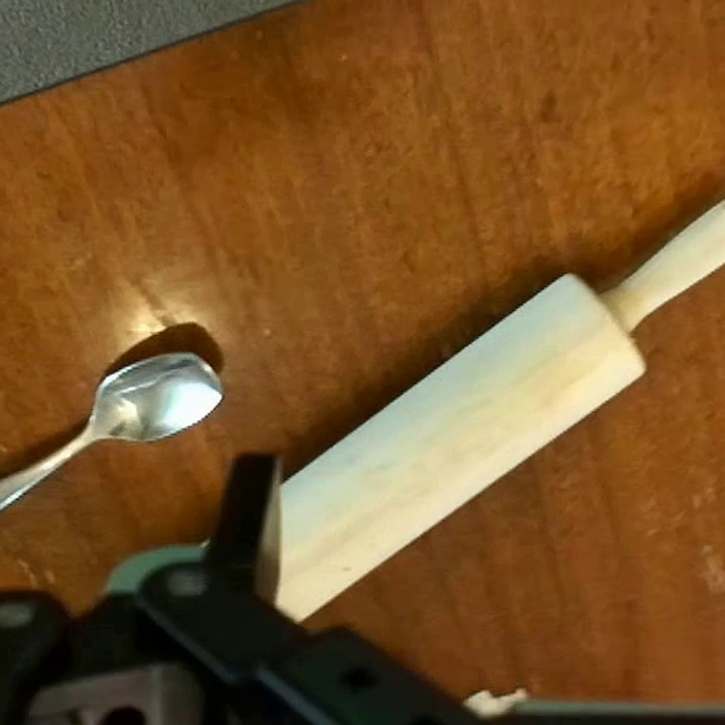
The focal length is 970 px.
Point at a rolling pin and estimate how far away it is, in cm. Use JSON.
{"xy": [549, 365], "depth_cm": 39.4}
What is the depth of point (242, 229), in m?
0.43
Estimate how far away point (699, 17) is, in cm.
40.8
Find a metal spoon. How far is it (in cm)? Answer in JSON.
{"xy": [155, 398], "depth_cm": 44.2}
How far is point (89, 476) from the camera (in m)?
0.47
